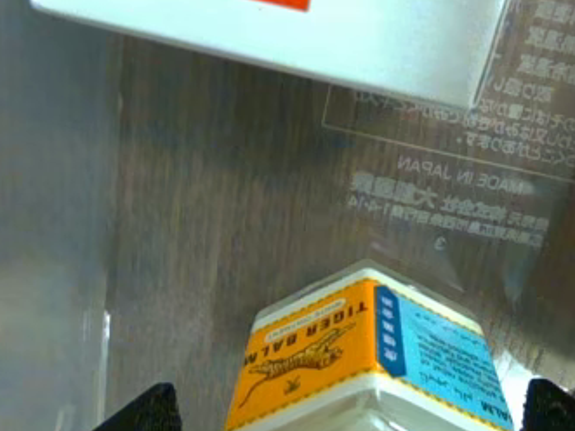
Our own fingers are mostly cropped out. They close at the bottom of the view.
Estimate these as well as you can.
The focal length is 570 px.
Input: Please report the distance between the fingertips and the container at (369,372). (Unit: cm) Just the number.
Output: 2.5
